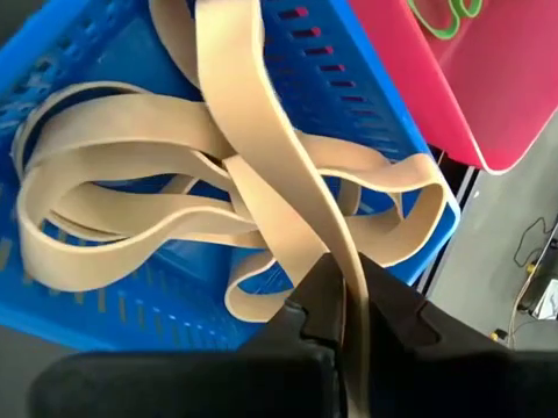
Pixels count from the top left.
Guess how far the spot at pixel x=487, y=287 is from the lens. 2.136 m
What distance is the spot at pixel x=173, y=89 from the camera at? 0.141 m
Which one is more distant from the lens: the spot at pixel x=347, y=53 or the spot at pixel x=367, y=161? the spot at pixel x=367, y=161
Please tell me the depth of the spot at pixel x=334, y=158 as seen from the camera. 0.137 m
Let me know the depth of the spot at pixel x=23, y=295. 0.097 m
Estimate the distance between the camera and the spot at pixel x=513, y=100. 0.169 m
